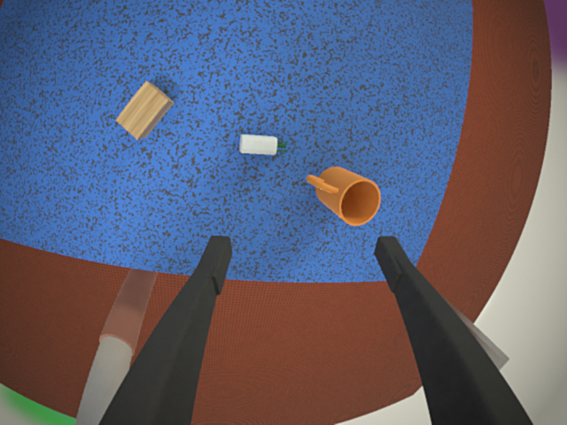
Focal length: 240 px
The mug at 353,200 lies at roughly 15 inches from the camera.
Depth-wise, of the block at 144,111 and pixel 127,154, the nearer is the block at 144,111.
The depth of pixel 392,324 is 82 inches.
